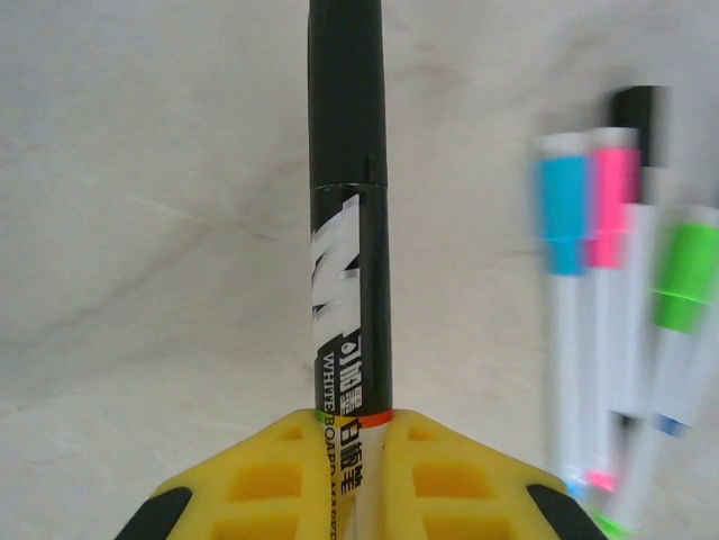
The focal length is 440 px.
### In this picture, how far from the camera is pixel (700,417), in centimeters? Say it as you would aloud.
Sixteen centimetres.

### i need the depth for the black whiteboard marker at (349,282)
Give it in centimeters. Say it as you would aloud.
Eight centimetres.

### Which of these two is further from the camera: pixel (345,313), pixel (488,43)?
Pixel (488,43).

### Distance of pixel (517,88) from the lens, in centimeters? Say it as you would aloud.
Thirteen centimetres.

### Tell me how far into the scene pixel (372,514) sits, measured from the camera. Give it in centimeters. Say it as you would aloud.
Eight centimetres.

